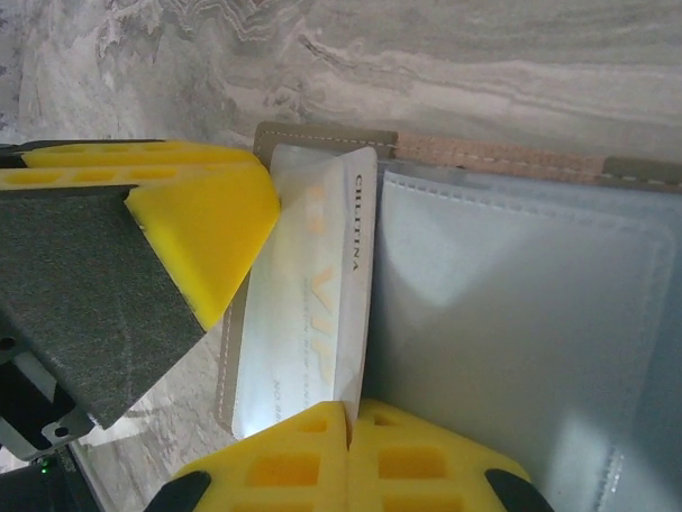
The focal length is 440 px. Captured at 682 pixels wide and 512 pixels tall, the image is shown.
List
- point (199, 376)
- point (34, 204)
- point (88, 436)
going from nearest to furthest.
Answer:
point (34, 204) < point (199, 376) < point (88, 436)

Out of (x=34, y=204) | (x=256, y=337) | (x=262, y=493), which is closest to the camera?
(x=262, y=493)

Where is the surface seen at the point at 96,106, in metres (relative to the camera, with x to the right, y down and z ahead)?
(-0.152, -0.093, 0.271)

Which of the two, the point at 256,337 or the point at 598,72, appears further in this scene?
the point at 256,337

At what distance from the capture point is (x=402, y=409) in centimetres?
9.1

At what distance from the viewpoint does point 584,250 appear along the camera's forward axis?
66 mm

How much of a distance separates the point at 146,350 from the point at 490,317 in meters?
0.073

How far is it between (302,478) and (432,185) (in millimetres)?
56

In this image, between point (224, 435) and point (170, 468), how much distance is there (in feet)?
0.198

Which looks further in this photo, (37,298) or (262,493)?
(37,298)

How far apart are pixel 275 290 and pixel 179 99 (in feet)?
0.350

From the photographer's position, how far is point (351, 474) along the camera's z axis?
6.3 centimetres

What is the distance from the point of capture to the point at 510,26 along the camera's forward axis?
0.080 m

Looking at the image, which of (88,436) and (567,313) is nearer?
(567,313)

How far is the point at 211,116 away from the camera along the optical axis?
16.3cm

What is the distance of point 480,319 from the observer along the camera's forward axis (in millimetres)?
77

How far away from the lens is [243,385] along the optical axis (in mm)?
148

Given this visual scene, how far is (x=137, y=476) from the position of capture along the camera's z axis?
234 millimetres

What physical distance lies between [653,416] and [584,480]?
0.014m

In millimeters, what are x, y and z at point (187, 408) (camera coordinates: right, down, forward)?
(-65, 65, 186)

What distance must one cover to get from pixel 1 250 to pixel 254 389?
8.3 cm

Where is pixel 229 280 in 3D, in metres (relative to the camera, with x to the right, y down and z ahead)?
(-0.026, 0.006, 0.102)

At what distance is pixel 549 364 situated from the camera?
0.069 metres
